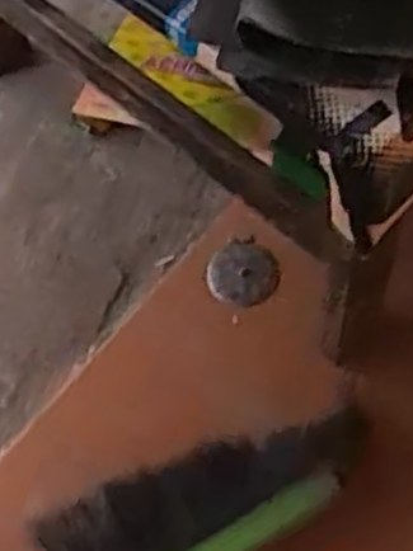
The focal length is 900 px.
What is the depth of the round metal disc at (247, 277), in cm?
99.6
